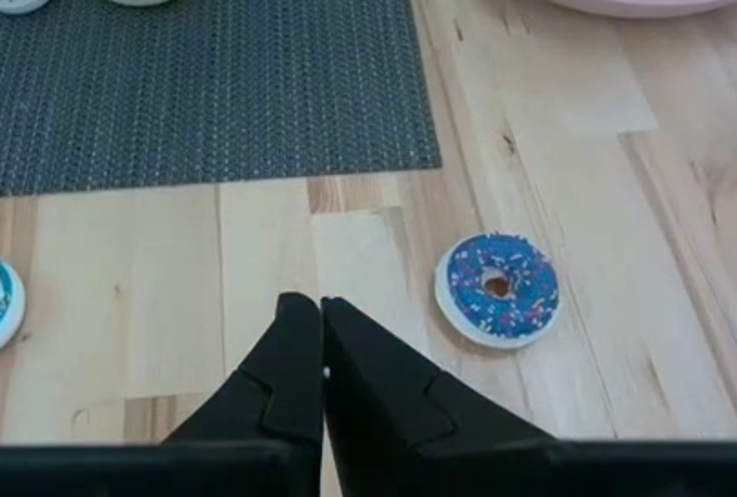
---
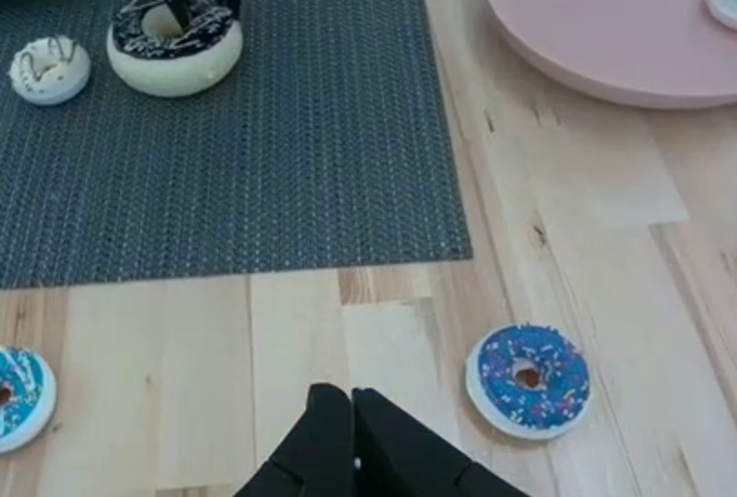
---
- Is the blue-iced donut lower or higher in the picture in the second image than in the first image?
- lower
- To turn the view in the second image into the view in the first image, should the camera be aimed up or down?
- down
